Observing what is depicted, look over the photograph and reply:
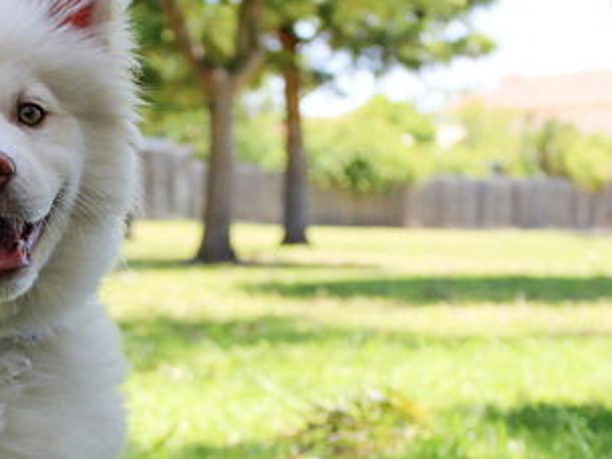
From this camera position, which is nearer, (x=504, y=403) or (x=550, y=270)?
(x=504, y=403)

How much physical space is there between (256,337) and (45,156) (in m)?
5.33

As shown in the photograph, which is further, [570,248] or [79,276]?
[570,248]

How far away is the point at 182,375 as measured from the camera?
5.82 metres

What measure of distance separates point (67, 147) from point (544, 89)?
7968 centimetres

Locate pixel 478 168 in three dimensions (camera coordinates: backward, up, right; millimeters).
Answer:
(-42942, 2242, 6199)

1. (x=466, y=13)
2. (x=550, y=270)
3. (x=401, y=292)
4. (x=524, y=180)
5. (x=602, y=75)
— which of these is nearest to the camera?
(x=401, y=292)

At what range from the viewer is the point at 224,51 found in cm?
1772

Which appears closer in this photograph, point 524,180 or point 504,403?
point 504,403

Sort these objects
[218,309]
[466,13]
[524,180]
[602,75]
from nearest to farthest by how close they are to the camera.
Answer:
[218,309]
[466,13]
[524,180]
[602,75]

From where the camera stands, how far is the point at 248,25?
15.6 m

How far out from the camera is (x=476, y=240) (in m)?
27.1

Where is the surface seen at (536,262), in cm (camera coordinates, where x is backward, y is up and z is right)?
(-1738, -49, 334)

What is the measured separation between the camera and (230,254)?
15.9m

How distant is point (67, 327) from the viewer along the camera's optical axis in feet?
8.09

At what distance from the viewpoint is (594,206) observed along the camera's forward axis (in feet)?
141

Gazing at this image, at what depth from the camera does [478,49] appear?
21382 millimetres

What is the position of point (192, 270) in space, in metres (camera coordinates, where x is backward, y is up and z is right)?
(-13.92, -0.51, -1.39)

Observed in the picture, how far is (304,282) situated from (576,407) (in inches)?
287

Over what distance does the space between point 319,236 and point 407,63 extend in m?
8.21

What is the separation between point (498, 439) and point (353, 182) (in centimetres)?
3219

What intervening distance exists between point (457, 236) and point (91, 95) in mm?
27936

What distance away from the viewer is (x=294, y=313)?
912 cm
